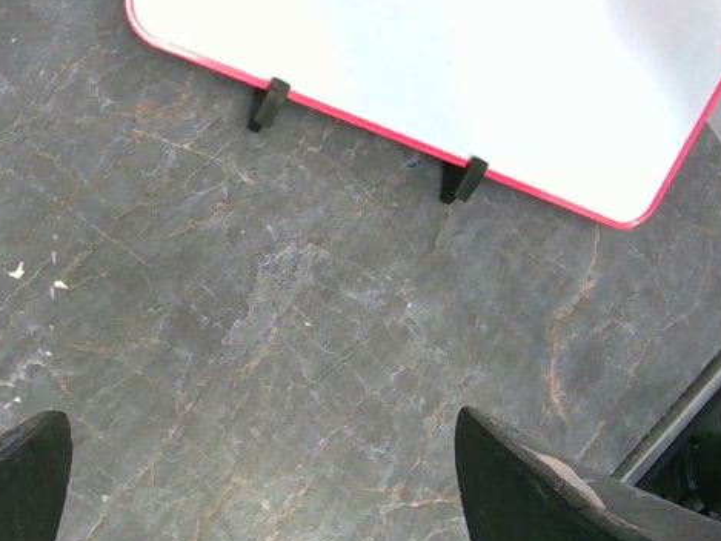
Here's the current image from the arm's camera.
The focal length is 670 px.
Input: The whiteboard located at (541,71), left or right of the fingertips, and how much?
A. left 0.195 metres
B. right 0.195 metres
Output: B
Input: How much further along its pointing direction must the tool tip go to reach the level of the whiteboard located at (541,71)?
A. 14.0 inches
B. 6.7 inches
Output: A
